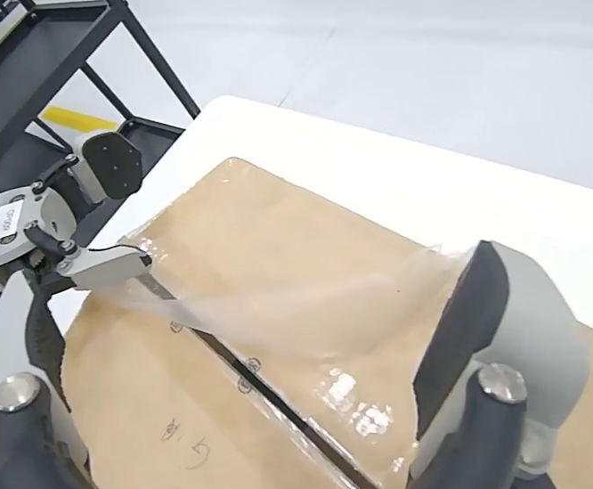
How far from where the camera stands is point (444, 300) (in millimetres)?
243

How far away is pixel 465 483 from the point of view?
0.07 metres

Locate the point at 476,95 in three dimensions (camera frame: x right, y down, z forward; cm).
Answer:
(54.1, -44.0, 129.9)

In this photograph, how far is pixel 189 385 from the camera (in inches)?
10.15

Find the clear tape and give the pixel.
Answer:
(315, 300)

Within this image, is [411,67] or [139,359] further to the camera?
[411,67]

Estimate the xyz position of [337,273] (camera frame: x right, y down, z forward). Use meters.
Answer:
(0.025, 0.020, 0.272)

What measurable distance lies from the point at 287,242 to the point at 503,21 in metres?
1.50

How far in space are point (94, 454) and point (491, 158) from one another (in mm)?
1175

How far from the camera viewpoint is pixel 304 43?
173.5 centimetres

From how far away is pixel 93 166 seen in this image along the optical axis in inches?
12.91

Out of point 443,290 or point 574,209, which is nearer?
point 443,290

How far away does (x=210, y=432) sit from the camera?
0.785ft

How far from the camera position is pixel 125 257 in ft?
0.86

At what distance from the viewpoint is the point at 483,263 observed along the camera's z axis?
9.6cm

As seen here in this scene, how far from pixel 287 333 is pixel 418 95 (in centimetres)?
130.5

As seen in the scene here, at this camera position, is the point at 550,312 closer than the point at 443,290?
Yes
